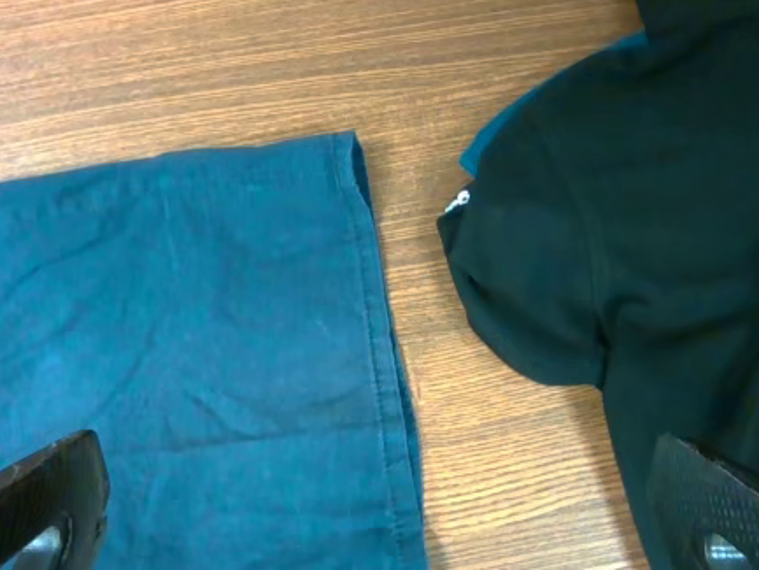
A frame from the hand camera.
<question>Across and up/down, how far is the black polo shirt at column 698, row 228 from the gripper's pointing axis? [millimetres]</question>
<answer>right: 164 millimeters; down: 44 millimeters</answer>
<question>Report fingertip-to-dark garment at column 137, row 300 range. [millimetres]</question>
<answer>260 millimeters</answer>
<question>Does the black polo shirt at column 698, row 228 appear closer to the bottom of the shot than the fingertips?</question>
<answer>no</answer>
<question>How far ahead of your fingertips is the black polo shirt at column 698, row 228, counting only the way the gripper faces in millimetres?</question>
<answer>212 millimeters</answer>
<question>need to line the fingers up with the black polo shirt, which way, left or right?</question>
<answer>right</answer>
